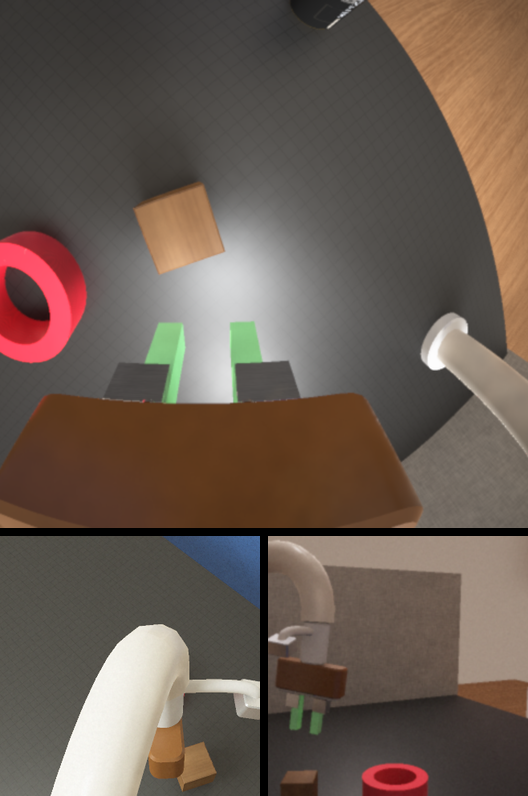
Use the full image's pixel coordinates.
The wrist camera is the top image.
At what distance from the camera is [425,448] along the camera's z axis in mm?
509

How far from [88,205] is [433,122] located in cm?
38.6

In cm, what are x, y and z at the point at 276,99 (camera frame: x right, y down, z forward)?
(1.5, -14.9, 24.6)

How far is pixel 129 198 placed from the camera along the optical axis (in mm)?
238

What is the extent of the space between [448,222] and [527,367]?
0.459m

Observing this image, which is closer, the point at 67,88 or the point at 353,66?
the point at 67,88

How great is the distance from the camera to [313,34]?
0.769ft

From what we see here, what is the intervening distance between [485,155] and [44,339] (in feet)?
6.459

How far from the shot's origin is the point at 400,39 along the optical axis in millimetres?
1014

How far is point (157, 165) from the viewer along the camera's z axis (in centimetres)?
23.7

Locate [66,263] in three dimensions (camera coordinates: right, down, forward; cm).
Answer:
(-16.9, 0.0, 22.0)

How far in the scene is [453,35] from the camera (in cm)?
107.1

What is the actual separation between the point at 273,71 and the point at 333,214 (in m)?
0.149

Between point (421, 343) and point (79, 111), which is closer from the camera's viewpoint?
point (79, 111)

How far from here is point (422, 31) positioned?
40.35 inches

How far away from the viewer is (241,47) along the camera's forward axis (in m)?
0.223
